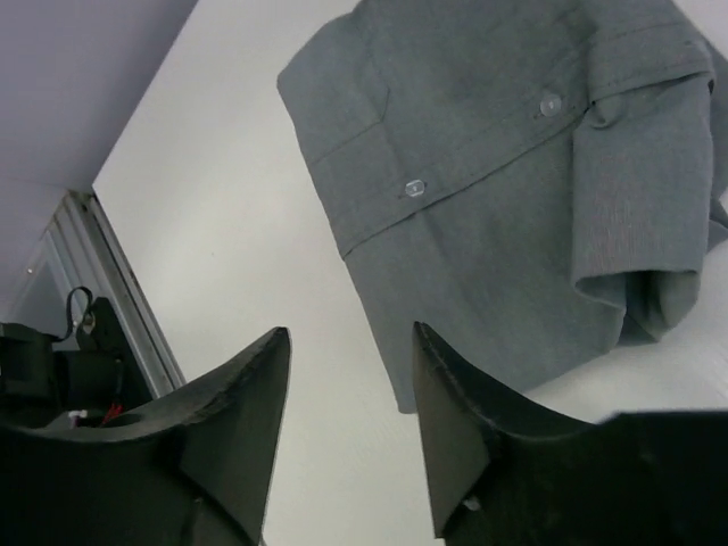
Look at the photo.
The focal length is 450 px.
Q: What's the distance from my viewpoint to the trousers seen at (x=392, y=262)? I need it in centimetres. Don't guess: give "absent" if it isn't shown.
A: absent
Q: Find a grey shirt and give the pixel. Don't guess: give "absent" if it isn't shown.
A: (x=512, y=171)
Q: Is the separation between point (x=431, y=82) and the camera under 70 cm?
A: Yes.
